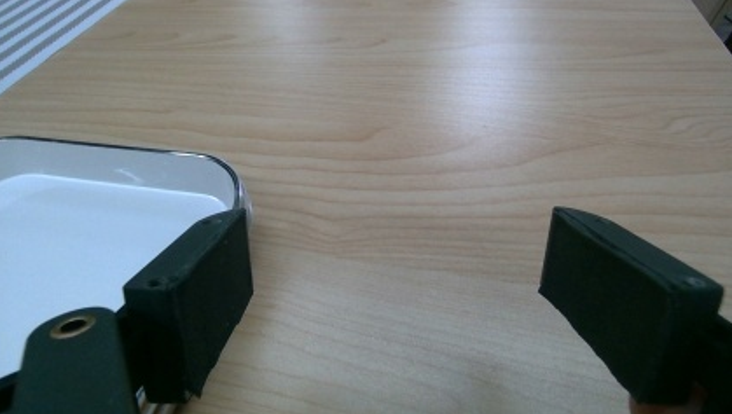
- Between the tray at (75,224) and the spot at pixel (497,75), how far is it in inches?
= 9
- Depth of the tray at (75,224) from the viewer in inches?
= 7
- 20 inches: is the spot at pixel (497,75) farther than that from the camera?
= no
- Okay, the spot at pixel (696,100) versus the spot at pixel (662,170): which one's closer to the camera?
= spot at pixel (662,170)
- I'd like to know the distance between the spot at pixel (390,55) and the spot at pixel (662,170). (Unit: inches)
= 7
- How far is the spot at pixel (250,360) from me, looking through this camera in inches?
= 5
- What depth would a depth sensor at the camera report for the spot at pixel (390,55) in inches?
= 10
